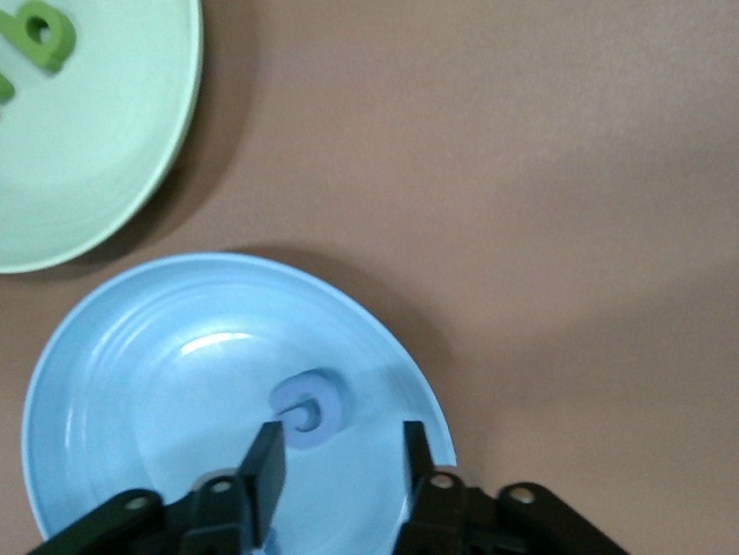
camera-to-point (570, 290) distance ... 189mm
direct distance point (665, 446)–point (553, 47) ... 175mm
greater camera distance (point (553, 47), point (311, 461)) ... point (311, 461)
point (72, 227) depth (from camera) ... 200mm
